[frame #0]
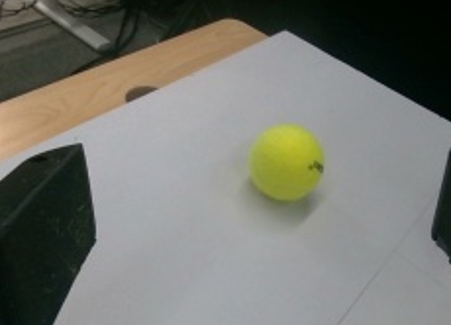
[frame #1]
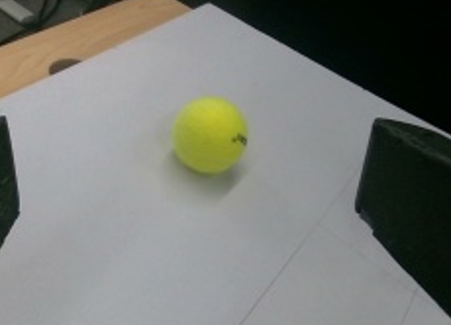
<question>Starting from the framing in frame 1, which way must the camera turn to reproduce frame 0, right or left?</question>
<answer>left</answer>
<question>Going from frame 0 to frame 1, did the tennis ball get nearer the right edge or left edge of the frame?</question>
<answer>left edge</answer>
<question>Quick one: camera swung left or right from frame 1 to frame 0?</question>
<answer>left</answer>
